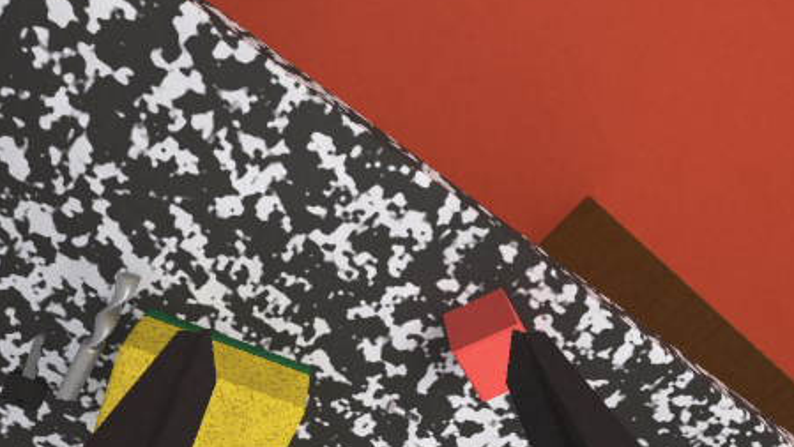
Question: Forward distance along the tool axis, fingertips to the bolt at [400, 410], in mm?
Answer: 134 mm

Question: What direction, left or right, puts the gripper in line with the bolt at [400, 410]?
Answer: right

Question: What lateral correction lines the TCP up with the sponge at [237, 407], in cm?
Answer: left by 6.0 cm

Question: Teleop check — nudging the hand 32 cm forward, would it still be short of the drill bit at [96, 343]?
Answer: nope

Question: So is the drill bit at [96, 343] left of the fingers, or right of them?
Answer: left

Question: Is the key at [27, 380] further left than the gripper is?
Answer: yep

